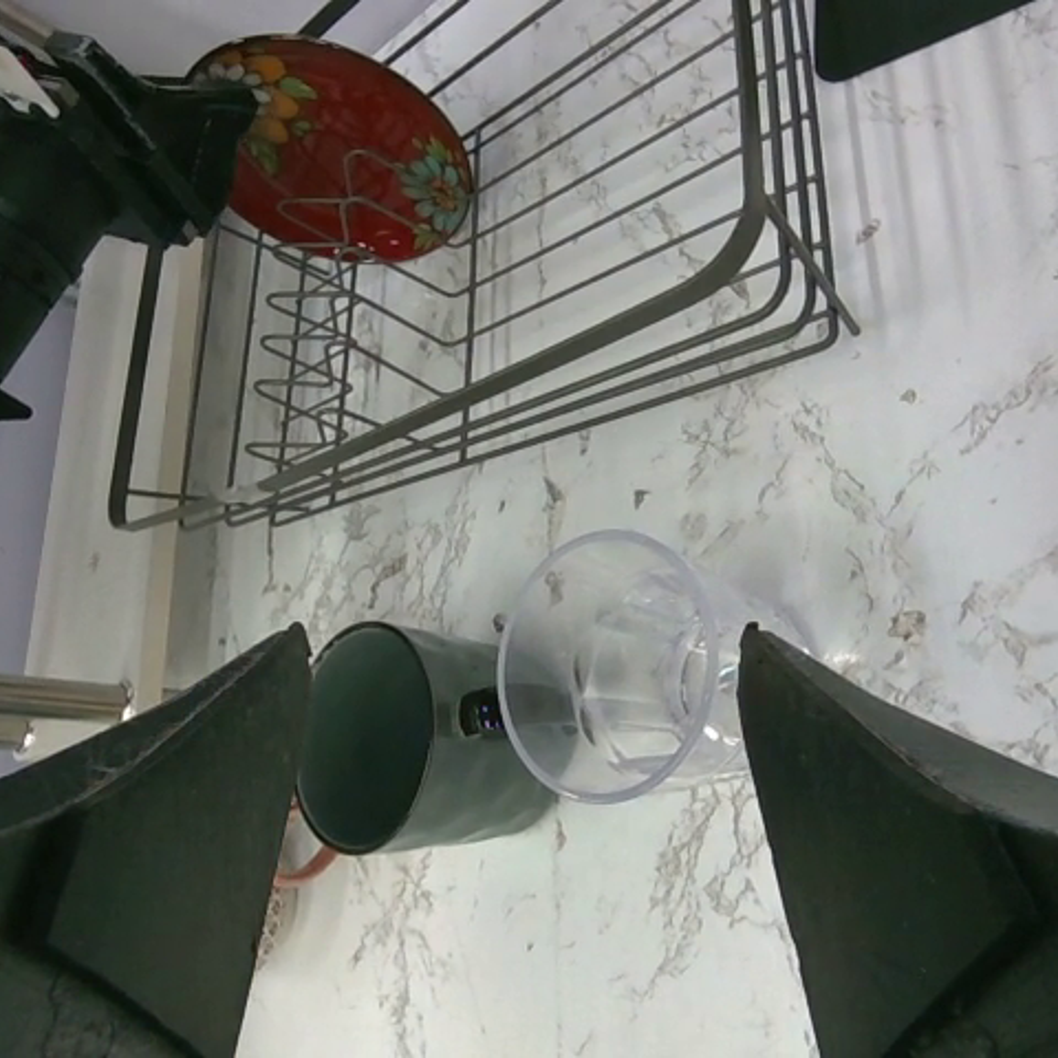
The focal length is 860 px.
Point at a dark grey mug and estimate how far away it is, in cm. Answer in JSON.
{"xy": [397, 772], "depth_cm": 39.2}
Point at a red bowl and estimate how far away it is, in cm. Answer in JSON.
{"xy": [353, 166], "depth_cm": 47.9}
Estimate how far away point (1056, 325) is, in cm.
28.1
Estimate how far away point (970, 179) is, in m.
0.311
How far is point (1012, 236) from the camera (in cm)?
29.7
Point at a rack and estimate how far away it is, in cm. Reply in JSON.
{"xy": [638, 265], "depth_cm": 41.1}
